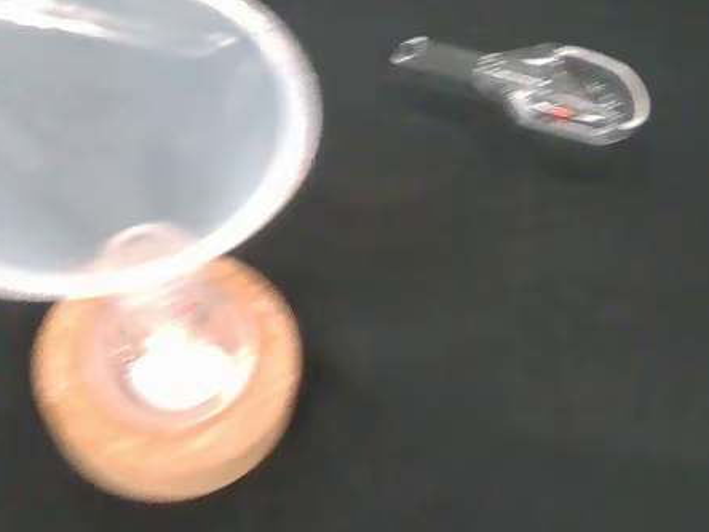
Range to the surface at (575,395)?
36.0 cm or so.
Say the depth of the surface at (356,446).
It's roughly 33.8 cm from the lens.
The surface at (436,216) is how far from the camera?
38.7 cm from the camera.
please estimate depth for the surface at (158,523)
Around 31.8 cm.
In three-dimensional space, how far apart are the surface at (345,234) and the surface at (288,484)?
Around 10.0 cm.
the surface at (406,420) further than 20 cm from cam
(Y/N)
Y
